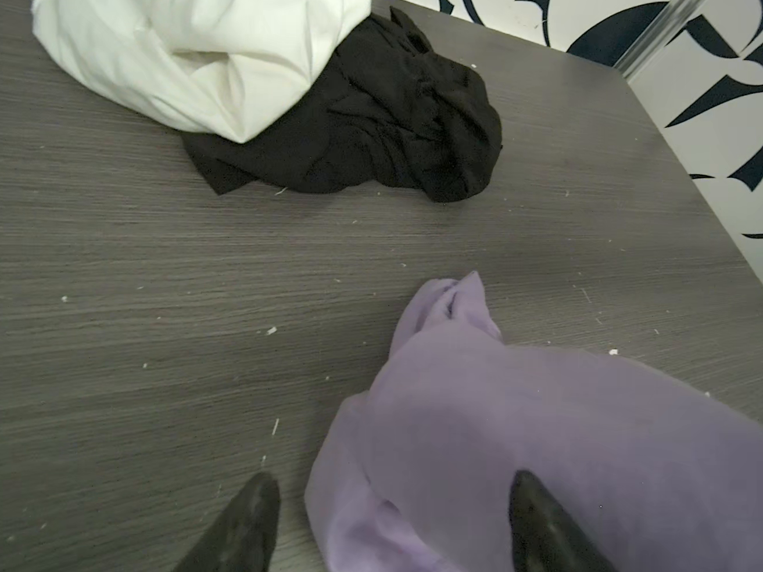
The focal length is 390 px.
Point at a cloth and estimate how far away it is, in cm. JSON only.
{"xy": [202, 31], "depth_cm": 25.5}
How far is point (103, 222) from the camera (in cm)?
25.1
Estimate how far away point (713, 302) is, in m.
0.49
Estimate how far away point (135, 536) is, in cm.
18.7
